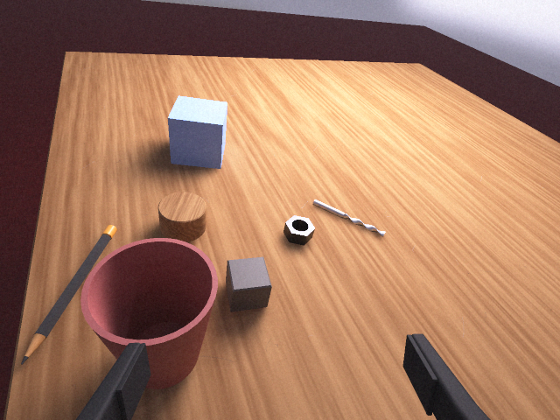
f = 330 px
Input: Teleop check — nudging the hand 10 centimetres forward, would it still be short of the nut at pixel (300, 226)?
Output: yes
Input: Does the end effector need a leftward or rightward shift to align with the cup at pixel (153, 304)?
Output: left
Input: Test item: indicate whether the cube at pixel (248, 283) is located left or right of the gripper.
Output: left
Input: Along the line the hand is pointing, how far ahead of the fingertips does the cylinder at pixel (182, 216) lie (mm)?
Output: 194 millimetres
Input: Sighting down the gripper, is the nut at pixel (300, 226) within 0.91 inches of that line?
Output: no
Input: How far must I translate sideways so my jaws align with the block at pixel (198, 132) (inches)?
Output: left by 3.2 inches
